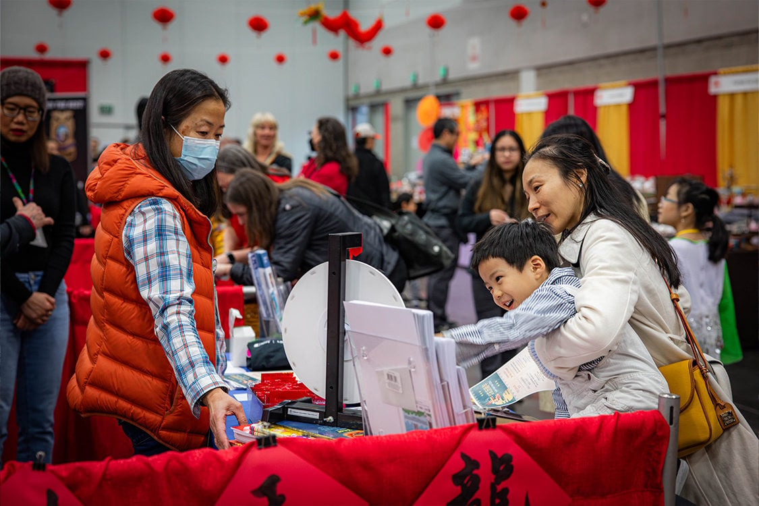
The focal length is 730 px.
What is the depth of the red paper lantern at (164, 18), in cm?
1013.3
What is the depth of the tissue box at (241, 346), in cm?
243.4
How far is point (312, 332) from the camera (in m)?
1.608
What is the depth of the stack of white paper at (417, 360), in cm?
124.0
